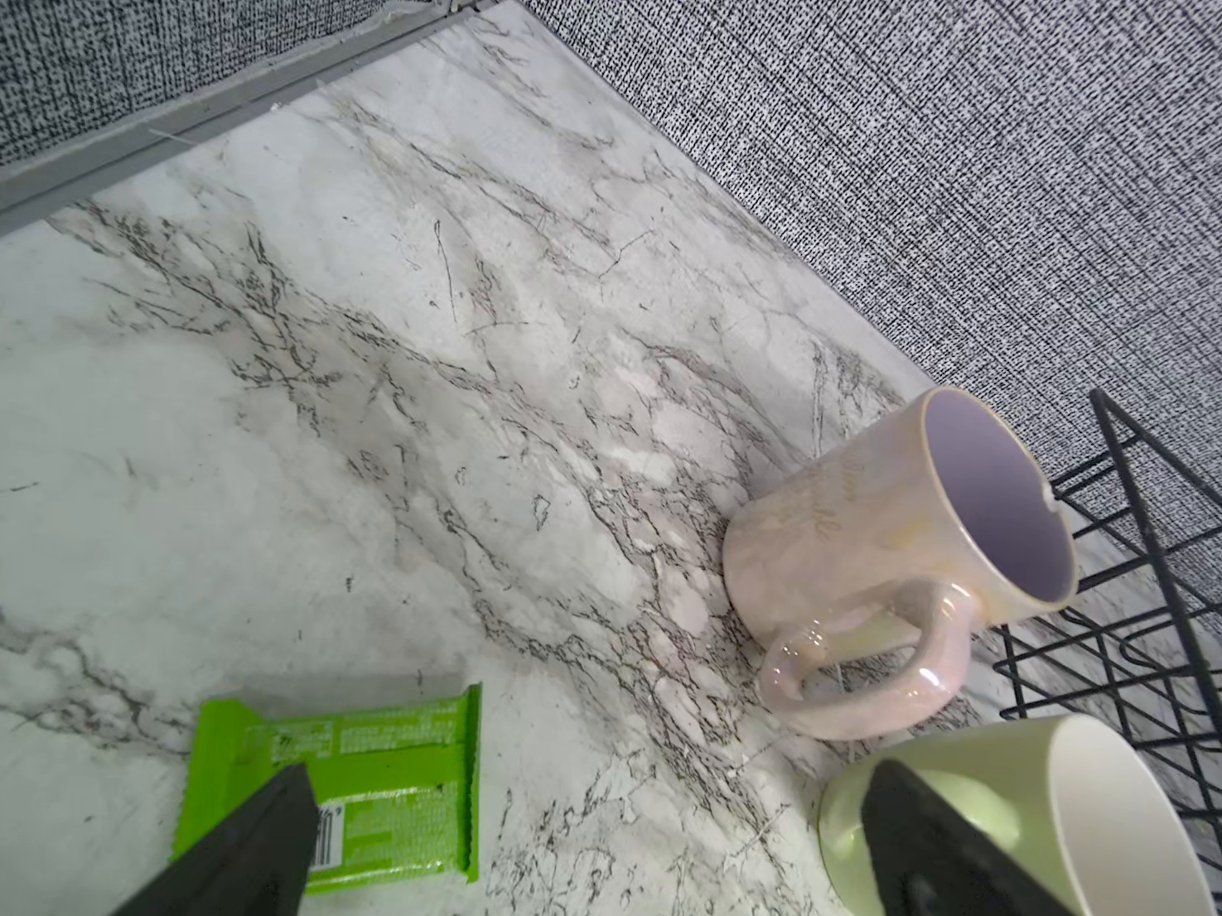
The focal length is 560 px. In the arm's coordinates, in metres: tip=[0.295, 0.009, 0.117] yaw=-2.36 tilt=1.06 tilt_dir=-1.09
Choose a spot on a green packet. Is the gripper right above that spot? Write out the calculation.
Green packet: pixel (352, 788)
Going straight down, the gripper lands at: (429, 811)
Offset right in the picture ≈ -0.023 m
Offset up in the picture ≈ 0.006 m
Picture right, in the arm's axes = (cos(yaw), sin(yaw)) = (cos(-2.36), sin(-2.36)) = (-0.710, -0.704)
Picture up, in the arm's axes = (-sin(yaw), cos(yaw)) = (0.704, -0.710)
Move = offset right · picture right + offset up · picture up = -0.023 · (-0.710, -0.704) + 0.006 · (0.704, -0.710) = (0.021, 0.012) m
Target = tip + move = (0.295, 0.009) + (0.021, 0.012) = (0.316, 0.021) m
Distance to move = √(0.021² + 0.012²) = 0.024 m
Lined up (within 0.02 m)? 0.024 ≥ 0.02, so no
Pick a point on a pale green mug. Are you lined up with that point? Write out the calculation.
Pale green mug: pixel (1015, 829)
Going straight down, the gripper lands at: (429, 811)
Offset right in the picture ≈ 0.160 m
Offset up in the picture ≈ -0.005 m
Picture right, in the arm's axes = (cos(yaw), sin(yaw)) = (cos(-2.36), sin(-2.36)) = (-0.710, -0.704)
Picture up, in the arm's axes = (-sin(yaw), cos(yaw)) = (0.704, -0.710)
Move = offset right · picture right + offset up · picture up = 0.160 · (-0.710, -0.704) + (-0.005) · (0.704, -0.710) = (-0.117, -0.109) m
Target = tip + move = (0.295, 0.009) + (-0.117, -0.109) = (0.178, -0.100) m
Distance to move = √((-0.117)² + (-0.109)²) = 0.160 m
Lined up (within 0.02 m)? 0.160 ≥ 0.02, so no
